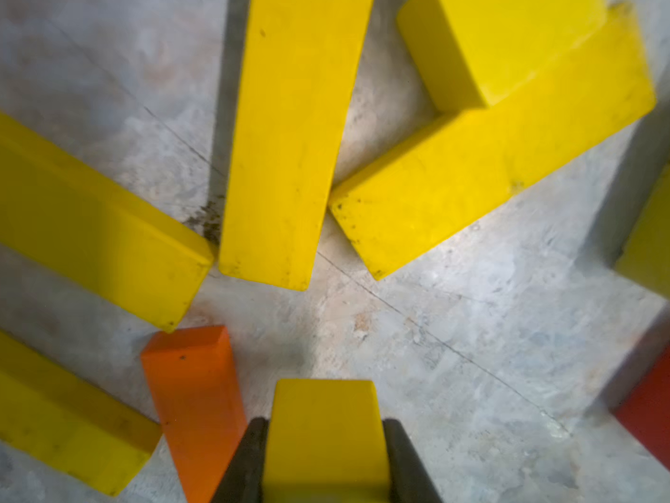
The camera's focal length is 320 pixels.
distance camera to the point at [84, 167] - 4 inches
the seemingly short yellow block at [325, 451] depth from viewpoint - 3 inches
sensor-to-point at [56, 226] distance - 4 inches
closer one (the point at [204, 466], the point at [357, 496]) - the point at [357, 496]
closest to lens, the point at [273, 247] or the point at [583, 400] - the point at [273, 247]
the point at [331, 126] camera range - 3 inches
